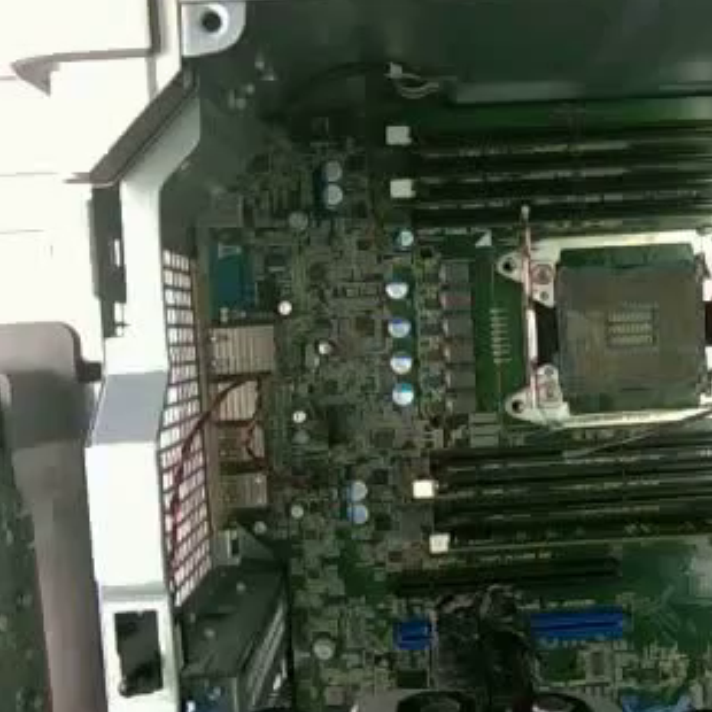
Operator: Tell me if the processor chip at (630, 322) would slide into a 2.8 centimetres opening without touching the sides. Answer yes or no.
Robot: No.
